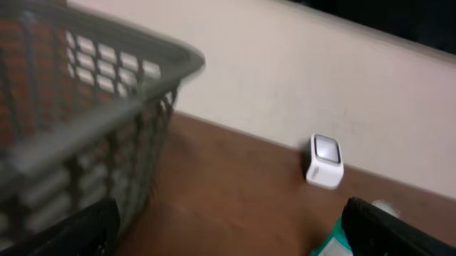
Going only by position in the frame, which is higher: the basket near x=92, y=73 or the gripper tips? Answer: The basket near x=92, y=73.
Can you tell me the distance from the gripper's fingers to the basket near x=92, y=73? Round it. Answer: 34 cm.
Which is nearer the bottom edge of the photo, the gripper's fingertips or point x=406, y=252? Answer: Point x=406, y=252.
